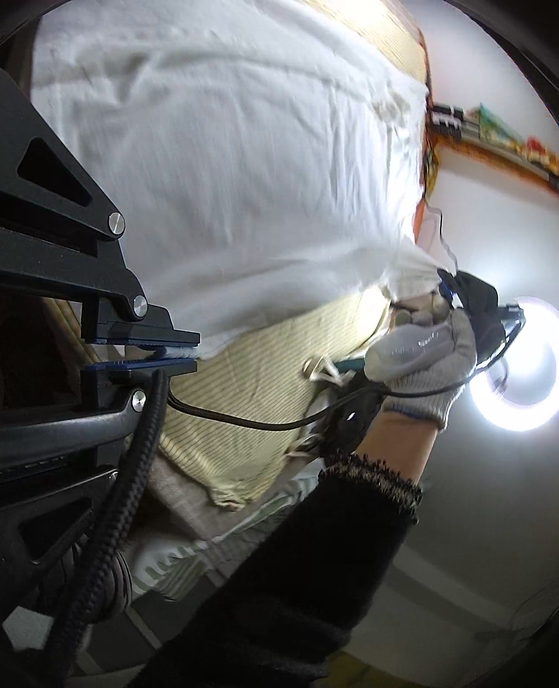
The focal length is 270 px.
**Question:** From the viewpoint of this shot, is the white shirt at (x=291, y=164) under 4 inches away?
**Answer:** No.

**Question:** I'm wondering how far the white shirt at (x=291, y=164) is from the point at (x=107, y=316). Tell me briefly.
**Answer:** My estimate is 7.5 inches.

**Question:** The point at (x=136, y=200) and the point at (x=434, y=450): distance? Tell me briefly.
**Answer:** roughly 36.5 inches

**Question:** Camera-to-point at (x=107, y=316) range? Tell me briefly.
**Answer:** The depth is 2.7 inches.

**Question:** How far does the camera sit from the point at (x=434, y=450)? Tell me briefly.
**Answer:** Looks like 26.2 inches.

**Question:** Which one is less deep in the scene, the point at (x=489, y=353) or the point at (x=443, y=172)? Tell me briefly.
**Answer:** The point at (x=489, y=353) sits closer.

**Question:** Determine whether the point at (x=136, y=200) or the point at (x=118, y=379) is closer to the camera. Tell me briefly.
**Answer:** Looks like the point at (x=118, y=379).

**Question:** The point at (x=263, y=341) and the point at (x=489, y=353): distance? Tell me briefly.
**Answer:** Close to 9.6 inches.

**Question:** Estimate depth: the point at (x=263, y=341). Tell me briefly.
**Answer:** The camera is 10.8 inches from the point at (x=263, y=341).

